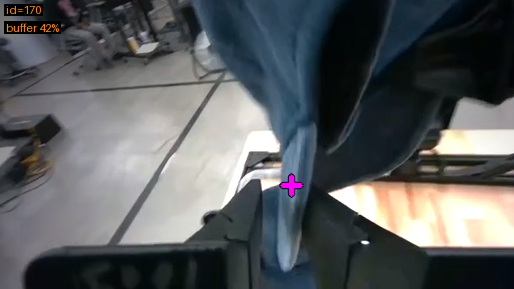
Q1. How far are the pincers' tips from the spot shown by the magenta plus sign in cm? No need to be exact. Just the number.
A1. 2

